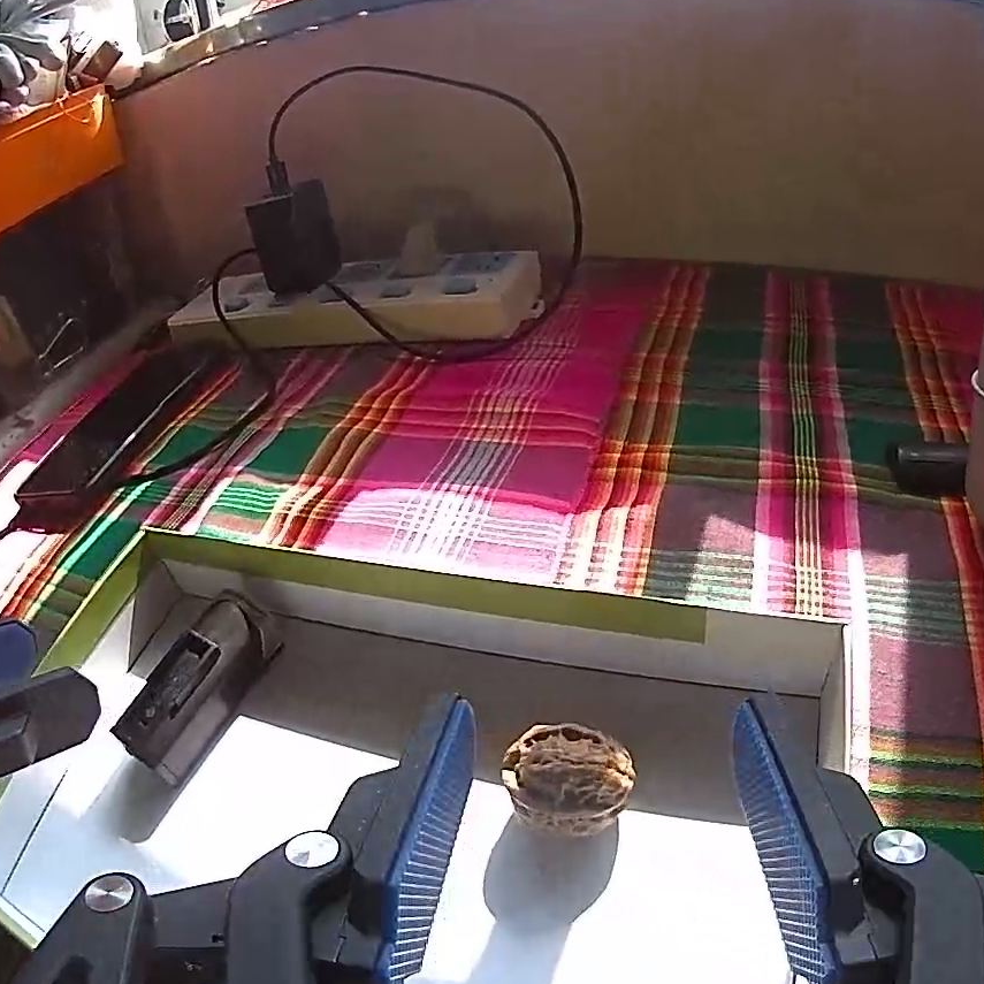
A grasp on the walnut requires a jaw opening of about 32 mm.
